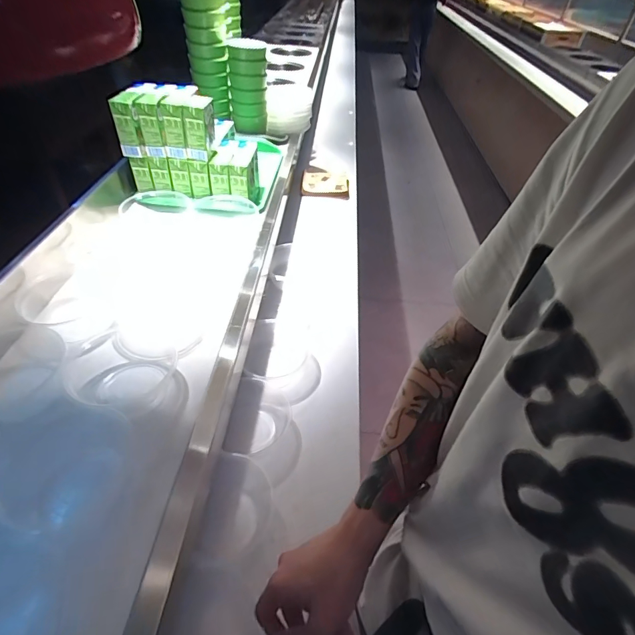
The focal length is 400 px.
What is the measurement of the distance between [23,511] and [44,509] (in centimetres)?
1.8

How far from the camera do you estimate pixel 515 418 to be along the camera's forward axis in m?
0.251

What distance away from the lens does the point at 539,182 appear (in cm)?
26.9

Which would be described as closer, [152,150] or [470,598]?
[470,598]

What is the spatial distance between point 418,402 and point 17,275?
24.63 inches

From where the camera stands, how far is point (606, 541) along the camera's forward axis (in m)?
0.198

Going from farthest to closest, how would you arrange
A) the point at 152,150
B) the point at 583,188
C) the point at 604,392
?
the point at 152,150 > the point at 583,188 > the point at 604,392

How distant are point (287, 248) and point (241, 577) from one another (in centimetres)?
66.0

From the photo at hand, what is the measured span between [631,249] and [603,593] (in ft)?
0.569

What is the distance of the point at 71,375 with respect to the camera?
54.1 centimetres

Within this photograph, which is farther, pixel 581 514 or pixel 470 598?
pixel 470 598

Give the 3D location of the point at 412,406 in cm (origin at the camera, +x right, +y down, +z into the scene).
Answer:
(8.9, 8.4, 37.5)

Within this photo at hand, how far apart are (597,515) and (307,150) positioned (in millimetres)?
1389

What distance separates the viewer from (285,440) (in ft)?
1.957

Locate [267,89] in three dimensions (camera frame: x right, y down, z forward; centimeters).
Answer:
(-14.6, -66.0, 114.8)

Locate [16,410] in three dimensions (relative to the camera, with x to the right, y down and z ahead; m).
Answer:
(-0.369, 0.114, 0.486)

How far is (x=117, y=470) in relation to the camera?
45.0 centimetres

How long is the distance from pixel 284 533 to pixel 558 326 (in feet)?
1.444

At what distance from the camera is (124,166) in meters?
0.838

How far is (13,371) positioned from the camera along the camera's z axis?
547mm

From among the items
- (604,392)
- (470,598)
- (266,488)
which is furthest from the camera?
(266,488)

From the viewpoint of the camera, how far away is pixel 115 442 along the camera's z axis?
472 millimetres
